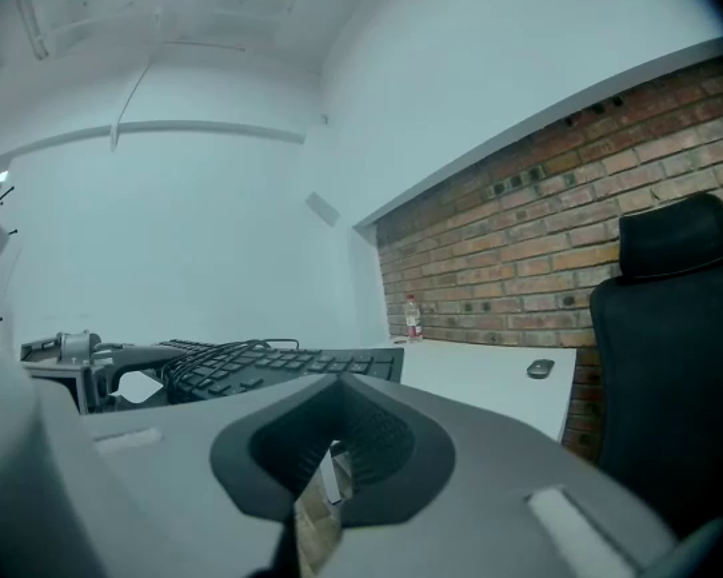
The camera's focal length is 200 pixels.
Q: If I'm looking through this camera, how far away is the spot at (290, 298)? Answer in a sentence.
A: In camera coordinates, the spot at (290, 298) has a depth of 41.8 inches.
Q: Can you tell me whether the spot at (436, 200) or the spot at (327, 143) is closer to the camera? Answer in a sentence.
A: Of the spot at (436, 200) and the spot at (327, 143), the shallower in depth is the spot at (436, 200).
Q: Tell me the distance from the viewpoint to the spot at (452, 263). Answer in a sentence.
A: From where the picture was taken, the spot at (452, 263) is about 33.4 inches away.
